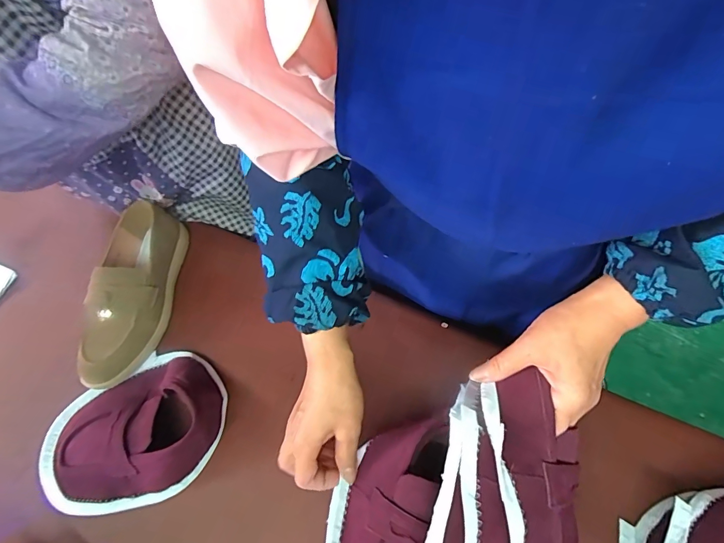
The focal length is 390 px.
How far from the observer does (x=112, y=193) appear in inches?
23.36

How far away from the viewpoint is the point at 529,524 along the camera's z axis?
0.977 ft

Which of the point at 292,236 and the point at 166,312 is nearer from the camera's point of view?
the point at 292,236

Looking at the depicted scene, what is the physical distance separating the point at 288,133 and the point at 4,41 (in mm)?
346

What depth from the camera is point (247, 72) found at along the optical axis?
19.2 cm

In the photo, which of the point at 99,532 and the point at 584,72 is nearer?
the point at 584,72

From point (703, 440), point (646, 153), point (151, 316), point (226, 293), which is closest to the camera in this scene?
point (646, 153)

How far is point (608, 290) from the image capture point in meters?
0.328

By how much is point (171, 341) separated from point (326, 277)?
328mm

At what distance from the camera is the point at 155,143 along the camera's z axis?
20.19 inches

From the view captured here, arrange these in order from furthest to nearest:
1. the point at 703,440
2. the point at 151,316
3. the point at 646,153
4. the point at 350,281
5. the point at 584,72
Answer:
the point at 151,316 > the point at 703,440 > the point at 350,281 > the point at 646,153 > the point at 584,72

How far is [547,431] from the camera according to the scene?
324mm

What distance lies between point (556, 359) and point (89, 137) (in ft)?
1.571

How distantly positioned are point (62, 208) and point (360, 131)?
2.283ft

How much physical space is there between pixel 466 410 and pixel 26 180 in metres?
0.467

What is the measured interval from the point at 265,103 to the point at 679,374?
1.556m

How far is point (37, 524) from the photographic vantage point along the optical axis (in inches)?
18.79

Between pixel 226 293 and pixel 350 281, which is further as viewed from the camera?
pixel 226 293

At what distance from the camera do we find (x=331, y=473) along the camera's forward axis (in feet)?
1.324

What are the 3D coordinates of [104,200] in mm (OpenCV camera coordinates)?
(-400, -110, 610)

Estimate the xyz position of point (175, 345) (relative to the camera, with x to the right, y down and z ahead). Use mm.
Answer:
(-269, 106, 563)

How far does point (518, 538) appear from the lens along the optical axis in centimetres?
29.2

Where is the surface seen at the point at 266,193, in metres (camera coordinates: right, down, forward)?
(-0.084, -0.069, 0.343)
